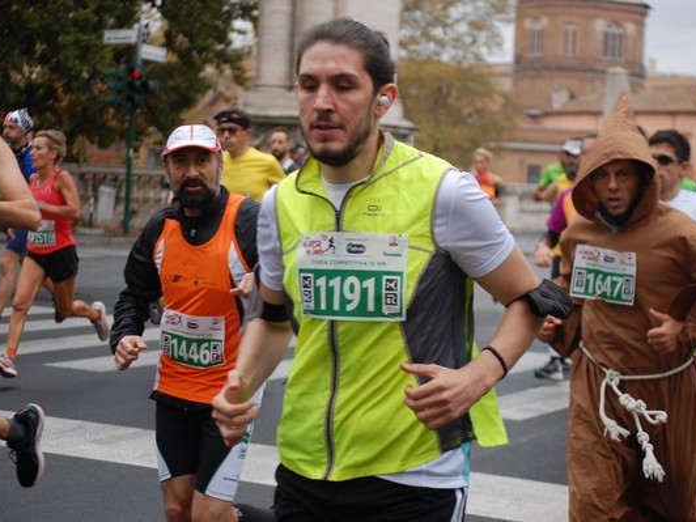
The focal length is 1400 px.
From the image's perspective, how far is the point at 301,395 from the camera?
3.73 m

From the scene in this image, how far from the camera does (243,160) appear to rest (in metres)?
12.6

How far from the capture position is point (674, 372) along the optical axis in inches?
234

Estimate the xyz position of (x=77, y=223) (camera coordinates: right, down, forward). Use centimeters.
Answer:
(-596, -84, 3096)

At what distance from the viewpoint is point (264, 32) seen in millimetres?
30722

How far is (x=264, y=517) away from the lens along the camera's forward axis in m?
5.45

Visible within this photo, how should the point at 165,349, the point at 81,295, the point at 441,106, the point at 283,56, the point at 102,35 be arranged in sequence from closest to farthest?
1. the point at 165,349
2. the point at 81,295
3. the point at 102,35
4. the point at 283,56
5. the point at 441,106

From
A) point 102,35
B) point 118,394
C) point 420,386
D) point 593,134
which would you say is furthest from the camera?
point 102,35

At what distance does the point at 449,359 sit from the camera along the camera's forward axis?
3638 mm

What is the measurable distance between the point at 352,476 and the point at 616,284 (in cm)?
266

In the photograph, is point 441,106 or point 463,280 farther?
point 441,106

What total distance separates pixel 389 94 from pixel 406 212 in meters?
0.31

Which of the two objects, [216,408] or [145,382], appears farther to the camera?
[145,382]

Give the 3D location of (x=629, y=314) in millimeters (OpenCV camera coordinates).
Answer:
(1215, 231, 6045)

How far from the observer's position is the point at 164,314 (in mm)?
5619

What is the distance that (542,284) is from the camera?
12.1 ft

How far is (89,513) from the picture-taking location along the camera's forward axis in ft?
22.3

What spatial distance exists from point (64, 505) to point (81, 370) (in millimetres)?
4696

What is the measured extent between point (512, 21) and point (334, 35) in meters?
61.7

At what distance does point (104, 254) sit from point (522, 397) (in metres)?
15.5

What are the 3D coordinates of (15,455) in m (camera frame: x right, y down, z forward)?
(-1.51, 0.89, 6.38)

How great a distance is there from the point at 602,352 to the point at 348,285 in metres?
2.60

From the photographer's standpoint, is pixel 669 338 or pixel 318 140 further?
pixel 669 338
